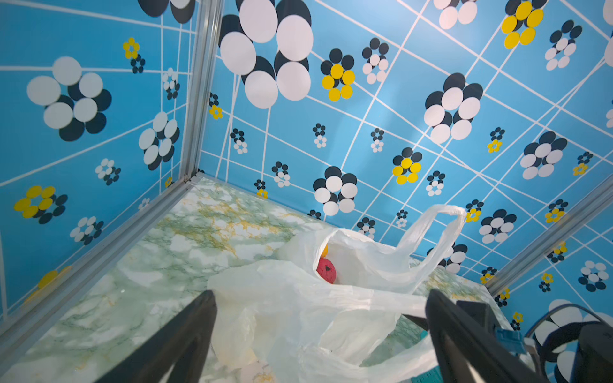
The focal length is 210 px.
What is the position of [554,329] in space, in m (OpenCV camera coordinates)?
(0.719, 0.439, 0.660)

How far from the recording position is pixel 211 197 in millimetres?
613

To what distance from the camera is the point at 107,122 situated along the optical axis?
1.205 feet

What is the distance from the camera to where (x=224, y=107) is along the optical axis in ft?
2.011

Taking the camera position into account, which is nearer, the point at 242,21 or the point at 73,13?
the point at 73,13

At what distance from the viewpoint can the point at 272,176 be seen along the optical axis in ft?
2.312

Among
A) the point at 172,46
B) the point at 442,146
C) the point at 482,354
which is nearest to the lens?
the point at 482,354

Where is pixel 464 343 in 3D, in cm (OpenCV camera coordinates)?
(4.7, 5.1, 7.0)

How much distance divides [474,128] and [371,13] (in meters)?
0.408

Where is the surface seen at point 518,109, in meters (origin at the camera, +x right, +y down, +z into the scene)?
(0.539, -0.171, 0.584)

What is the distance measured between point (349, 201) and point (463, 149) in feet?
1.213

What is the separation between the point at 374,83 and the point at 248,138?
0.389 m

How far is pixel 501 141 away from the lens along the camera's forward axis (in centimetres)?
62.3

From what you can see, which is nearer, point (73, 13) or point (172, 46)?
point (73, 13)

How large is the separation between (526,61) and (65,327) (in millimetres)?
1024

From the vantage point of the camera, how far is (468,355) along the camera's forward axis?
68 mm

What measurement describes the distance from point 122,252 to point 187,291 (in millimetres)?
149

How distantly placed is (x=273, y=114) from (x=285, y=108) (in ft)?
0.133

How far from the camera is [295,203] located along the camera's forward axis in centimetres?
74.6

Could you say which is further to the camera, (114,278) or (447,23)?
(447,23)

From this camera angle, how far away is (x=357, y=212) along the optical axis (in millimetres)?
753

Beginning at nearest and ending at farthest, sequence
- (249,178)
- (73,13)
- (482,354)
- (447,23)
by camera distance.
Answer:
(482,354) < (73,13) < (447,23) < (249,178)

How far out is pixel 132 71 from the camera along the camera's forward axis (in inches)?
14.88
